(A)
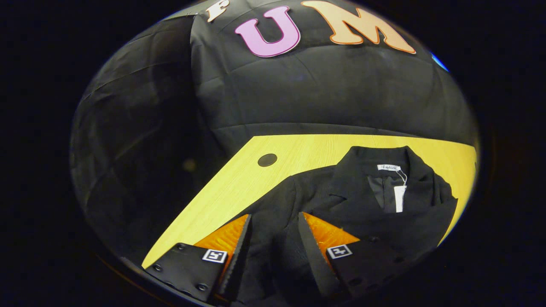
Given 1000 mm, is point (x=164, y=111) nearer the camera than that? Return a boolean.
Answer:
true
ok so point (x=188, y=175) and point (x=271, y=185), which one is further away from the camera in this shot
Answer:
Point (x=188, y=175) is further.
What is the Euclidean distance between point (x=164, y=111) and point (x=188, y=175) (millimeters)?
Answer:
~410 mm
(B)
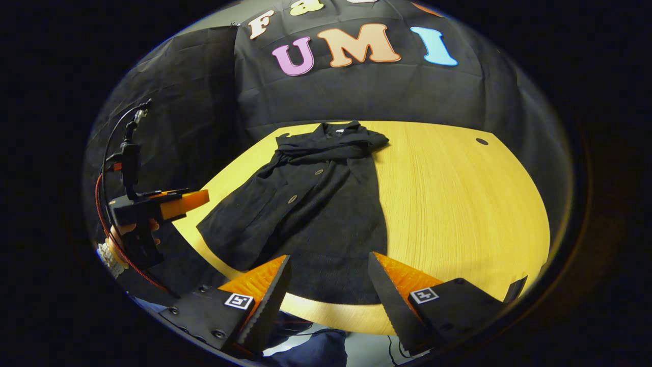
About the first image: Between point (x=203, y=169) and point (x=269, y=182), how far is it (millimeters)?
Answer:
It's about 631 mm.
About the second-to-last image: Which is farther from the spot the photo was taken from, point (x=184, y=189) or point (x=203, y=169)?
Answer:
Farther: point (x=203, y=169)
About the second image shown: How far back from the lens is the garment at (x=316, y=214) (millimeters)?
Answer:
Estimated at 285 mm.
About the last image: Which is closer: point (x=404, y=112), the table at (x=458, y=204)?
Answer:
Pretty sure it's the table at (x=458, y=204).
